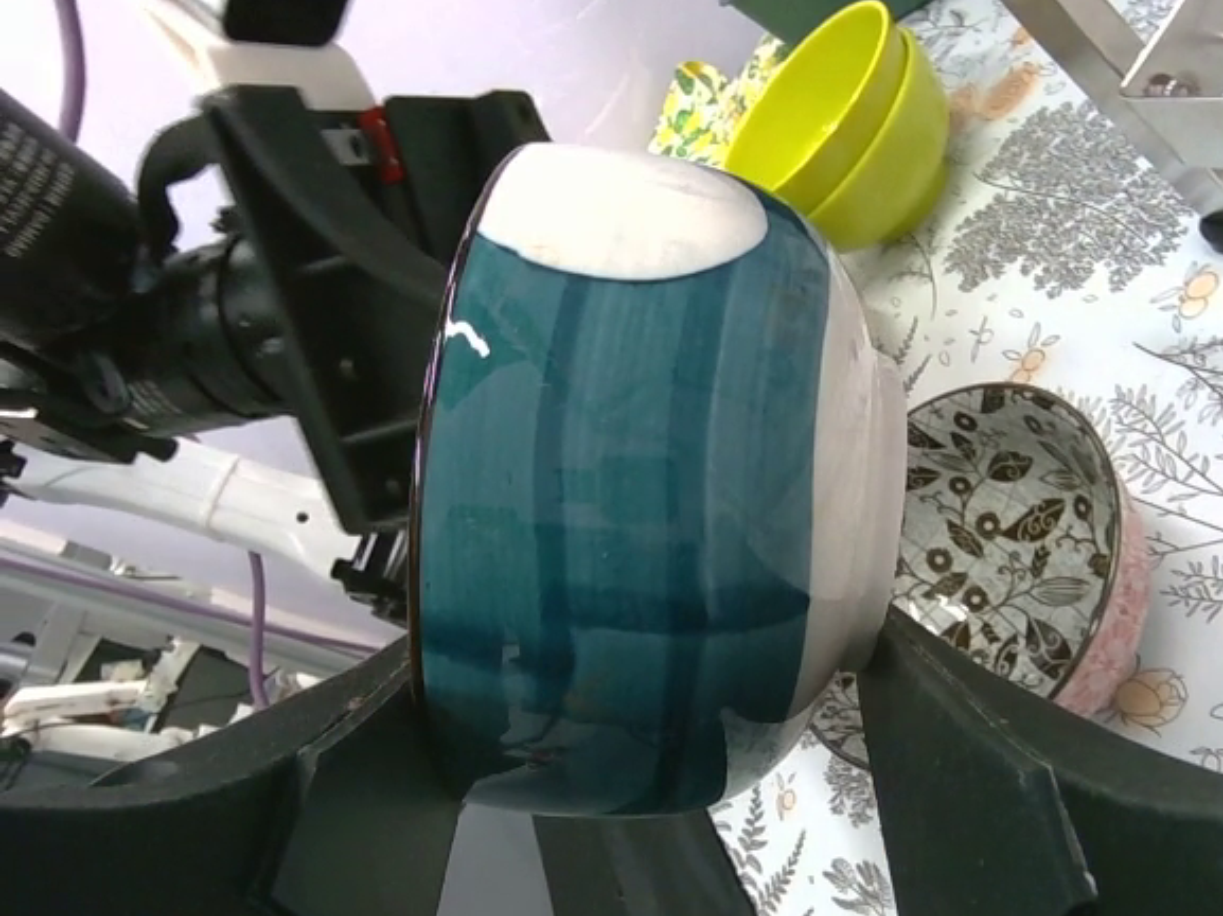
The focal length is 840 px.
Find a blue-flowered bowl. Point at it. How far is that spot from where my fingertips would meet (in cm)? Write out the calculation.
Where the fingertips would meet: pixel (671, 619), depth ≈ 14.9 cm
Blue-flowered bowl: pixel (662, 461), depth ≈ 9.5 cm
Forward = object depth − fingertip depth = 9.5 − 14.9 = -5.4 cm
Right of the fingertips ≈ -0.1 cm
Down from the fingertips ≈ -2.5 cm
Straight-line distance = √(forward² + right² + down²) = √((-5.4)² + (-0.1)² + (-2.5)²) = 6.0 cm
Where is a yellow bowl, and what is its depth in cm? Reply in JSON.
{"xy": [887, 194], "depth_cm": 37.6}
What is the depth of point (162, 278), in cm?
23.5
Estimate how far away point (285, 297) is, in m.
0.180
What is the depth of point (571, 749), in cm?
10.4
